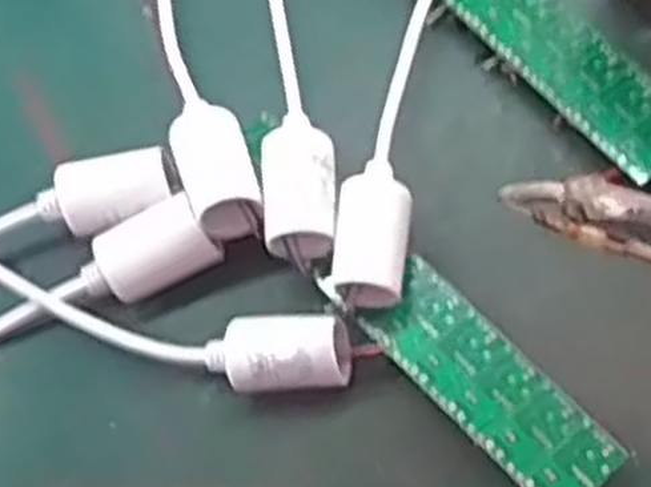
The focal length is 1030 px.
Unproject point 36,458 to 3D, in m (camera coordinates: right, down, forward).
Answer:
(-0.113, 0.085, 0.418)

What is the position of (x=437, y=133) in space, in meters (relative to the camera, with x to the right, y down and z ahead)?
(0.048, -0.046, 0.439)

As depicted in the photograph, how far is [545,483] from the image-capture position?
1.192 ft

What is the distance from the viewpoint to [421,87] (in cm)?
44.5

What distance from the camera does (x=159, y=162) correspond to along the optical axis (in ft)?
1.391

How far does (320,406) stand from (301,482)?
3.0 cm

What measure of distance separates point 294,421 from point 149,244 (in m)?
0.089

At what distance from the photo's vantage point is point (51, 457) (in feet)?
1.367

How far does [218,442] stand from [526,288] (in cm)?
13.7

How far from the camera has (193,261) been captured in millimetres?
419

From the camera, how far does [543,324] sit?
406mm

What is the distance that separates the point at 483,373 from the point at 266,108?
0.481ft

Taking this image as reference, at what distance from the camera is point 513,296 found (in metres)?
0.409

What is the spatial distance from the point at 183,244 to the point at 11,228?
0.224ft

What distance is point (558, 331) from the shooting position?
404 millimetres

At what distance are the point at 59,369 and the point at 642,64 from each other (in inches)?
10.58

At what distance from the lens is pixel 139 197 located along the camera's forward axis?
0.421 meters

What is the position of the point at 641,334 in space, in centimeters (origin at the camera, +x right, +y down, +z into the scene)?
(12.5, 3.6, 39.5)
